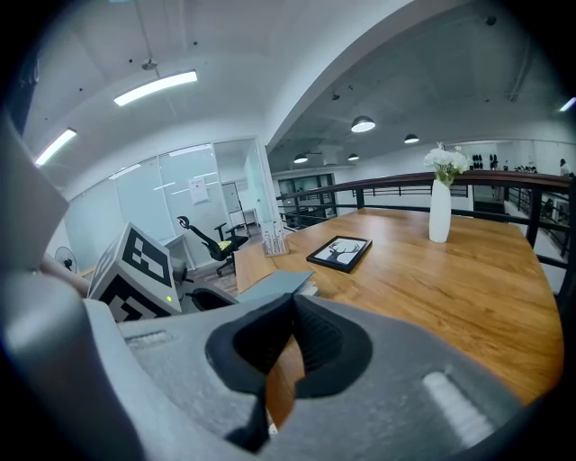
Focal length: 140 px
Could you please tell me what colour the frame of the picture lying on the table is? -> The picture's frame is black.
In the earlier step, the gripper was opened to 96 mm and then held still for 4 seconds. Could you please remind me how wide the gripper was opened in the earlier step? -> The gripper was opened to 96 mm.
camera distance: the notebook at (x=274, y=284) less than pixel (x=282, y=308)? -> No.
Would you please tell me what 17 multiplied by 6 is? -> 17 multiplied by 6 is 102.
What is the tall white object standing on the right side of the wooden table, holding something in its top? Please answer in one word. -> Vase
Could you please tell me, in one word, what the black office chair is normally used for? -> Sitting
